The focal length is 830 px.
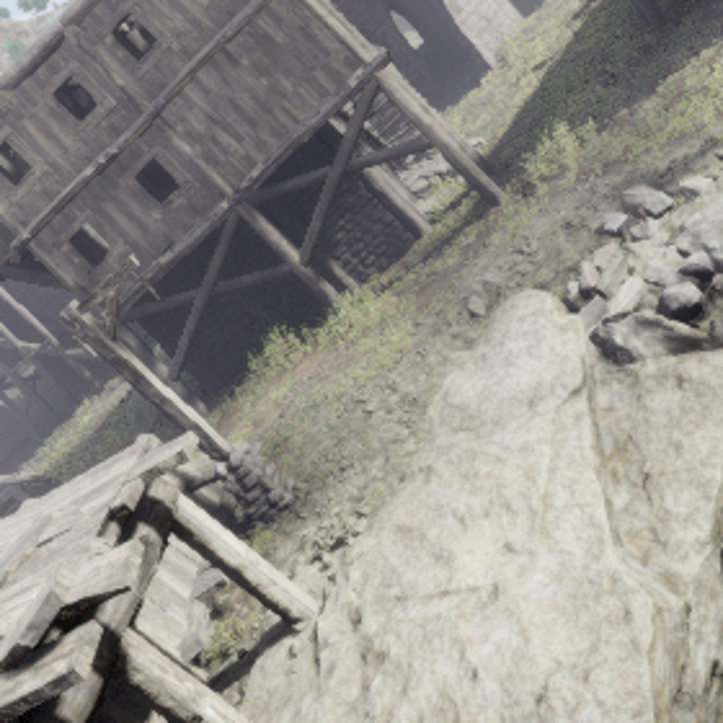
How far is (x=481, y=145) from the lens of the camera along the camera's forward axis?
24759mm

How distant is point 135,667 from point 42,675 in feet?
6.25

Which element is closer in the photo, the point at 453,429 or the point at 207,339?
the point at 453,429

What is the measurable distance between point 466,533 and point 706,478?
277cm

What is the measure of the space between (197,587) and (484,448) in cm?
487

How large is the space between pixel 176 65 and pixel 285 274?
18.8 ft

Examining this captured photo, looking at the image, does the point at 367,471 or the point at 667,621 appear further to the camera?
the point at 367,471

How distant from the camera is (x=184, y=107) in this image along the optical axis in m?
19.1

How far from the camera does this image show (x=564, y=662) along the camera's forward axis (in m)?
7.57

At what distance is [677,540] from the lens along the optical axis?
348 inches

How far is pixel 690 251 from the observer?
1236cm

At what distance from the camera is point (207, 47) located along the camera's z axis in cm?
1854

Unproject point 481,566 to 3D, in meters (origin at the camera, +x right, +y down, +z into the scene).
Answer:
(1.29, 2.15, 9.38)

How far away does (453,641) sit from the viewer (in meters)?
8.57

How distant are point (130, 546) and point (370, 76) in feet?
46.9

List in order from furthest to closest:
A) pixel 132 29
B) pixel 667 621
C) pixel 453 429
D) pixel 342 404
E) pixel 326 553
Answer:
pixel 132 29 > pixel 342 404 > pixel 453 429 > pixel 326 553 > pixel 667 621

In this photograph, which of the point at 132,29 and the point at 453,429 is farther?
the point at 132,29

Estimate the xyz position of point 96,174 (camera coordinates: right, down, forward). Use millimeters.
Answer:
(-6503, -4676, 19733)

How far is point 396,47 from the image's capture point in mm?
32655

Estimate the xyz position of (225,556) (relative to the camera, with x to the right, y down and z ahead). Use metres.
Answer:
(-1.65, 2.26, 10.35)

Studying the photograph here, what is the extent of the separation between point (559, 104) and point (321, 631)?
1495 cm

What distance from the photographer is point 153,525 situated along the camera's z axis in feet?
30.7

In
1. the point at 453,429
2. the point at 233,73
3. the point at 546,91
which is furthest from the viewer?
the point at 546,91
